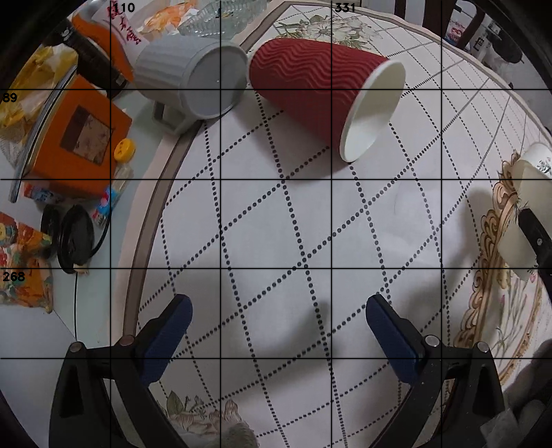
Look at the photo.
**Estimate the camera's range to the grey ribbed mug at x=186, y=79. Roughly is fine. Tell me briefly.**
Roughly 12 centimeters.

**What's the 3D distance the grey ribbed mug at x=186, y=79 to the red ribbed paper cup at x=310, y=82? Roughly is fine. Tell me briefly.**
Best guess: 9 centimeters.

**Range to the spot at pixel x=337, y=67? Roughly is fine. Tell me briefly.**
Around 9 centimeters.

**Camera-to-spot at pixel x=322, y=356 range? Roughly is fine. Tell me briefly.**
Somewhere near 14 centimeters.

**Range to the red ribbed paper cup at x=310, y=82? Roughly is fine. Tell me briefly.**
It's about 10 centimeters away.

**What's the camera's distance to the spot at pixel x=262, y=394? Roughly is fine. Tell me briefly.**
Roughly 14 centimeters.

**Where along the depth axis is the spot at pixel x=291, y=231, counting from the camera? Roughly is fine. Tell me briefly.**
Roughly 16 centimeters from the viewpoint.

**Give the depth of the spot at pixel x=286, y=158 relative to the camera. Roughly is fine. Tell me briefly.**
It's roughly 17 centimeters from the lens.

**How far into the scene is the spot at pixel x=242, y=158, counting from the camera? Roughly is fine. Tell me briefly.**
The spot at pixel x=242, y=158 sits about 17 centimeters away.

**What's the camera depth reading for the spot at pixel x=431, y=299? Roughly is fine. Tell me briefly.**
About 14 centimeters.

